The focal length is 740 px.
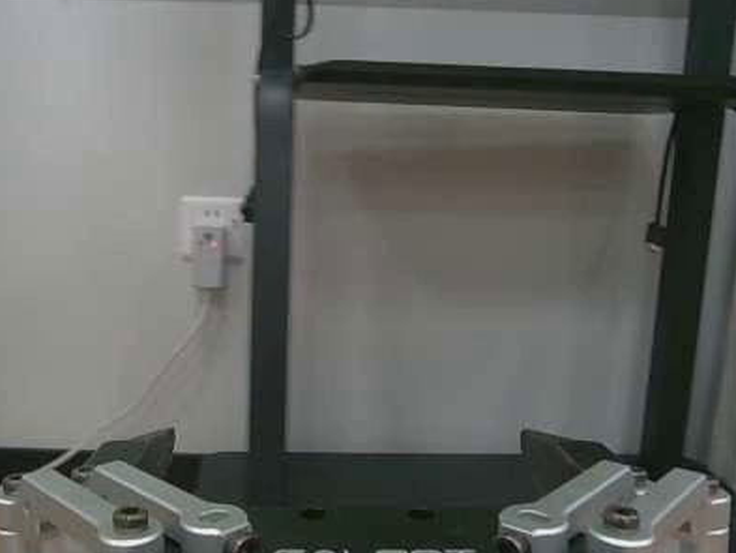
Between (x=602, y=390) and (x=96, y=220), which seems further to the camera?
(x=602, y=390)

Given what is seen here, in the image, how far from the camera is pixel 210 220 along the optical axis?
0.991m

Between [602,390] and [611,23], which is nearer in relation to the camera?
[611,23]

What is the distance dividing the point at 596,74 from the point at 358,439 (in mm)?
608

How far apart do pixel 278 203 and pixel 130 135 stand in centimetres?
35.5

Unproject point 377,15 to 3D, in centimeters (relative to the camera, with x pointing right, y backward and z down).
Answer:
(1.1, -97.4, -34.6)

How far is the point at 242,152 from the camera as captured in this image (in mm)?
990

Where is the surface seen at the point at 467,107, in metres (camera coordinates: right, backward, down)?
(0.132, -0.998, -0.227)

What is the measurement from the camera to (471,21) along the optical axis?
985 millimetres

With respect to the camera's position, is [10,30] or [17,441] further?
[17,441]

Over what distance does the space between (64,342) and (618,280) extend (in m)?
0.792

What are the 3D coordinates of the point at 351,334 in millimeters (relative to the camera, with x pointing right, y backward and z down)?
(-26, -1047, 82)

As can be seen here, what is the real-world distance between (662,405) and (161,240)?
0.704 meters

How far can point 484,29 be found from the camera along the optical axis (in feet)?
3.243

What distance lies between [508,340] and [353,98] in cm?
42.4

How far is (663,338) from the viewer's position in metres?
0.977

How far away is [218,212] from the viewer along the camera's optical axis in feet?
3.252

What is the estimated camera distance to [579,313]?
3.511 feet

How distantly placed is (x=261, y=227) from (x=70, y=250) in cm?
40.8

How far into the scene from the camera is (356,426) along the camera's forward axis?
107.0 cm

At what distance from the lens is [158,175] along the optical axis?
984 millimetres
